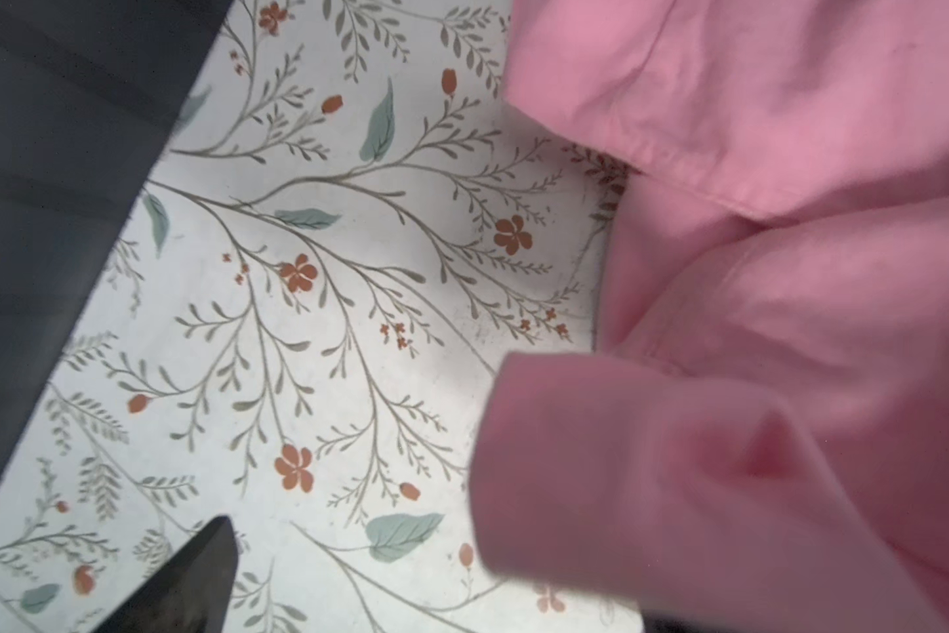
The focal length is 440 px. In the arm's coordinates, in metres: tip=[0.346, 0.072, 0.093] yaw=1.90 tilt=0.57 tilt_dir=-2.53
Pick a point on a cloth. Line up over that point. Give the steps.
Cloth: pixel (801, 262)
Where the gripper would land: (464, 444)
Offset right in the image ≈ 0.092 m
Offset up in the image ≈ 0.057 m
Image right, in the arm's axes = (cos(yaw), sin(yaw)) = (cos(1.90), sin(1.90)) = (-0.323, 0.946)
Image up, in the arm's axes = (-sin(yaw), cos(yaw)) = (-0.946, -0.323)
Move = offset right × image right + offset up × image up = 0.092 × (-0.323, 0.946) + 0.057 × (-0.946, -0.323) = (-0.084, 0.069) m
Target = tip + move = (0.346, 0.072) + (-0.084, 0.069) = (0.262, 0.141) m
Length of the move = √((-0.084)² + 0.069²) = 0.109 m
Lined up before the move (within 0.02 m)? 0.109 ≥ 0.02, so no
